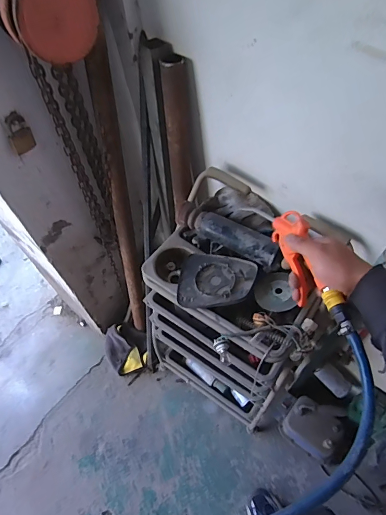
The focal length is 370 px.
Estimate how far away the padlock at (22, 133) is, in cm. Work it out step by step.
Endpoints: (10, 111), (27, 152)
Real span: about 8.9 cm
Span in pixels = sqrt((27 - 10)^2 + (152 - 111)^2) = 44 px
Depth = focal length * real span / span in pixels = 370 * 8.9 / 44 = 74.8 cm
